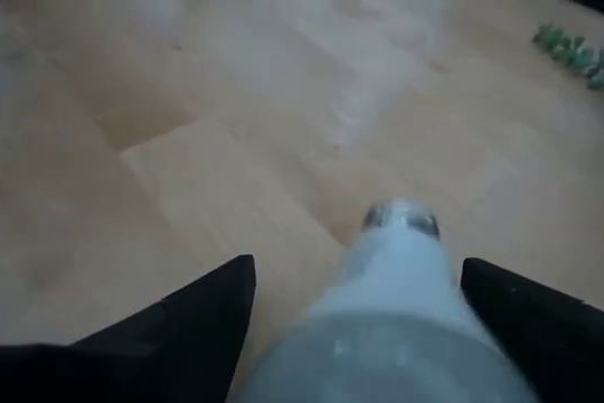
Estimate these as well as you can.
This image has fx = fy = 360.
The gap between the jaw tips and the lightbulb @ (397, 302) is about 4 centimeters.
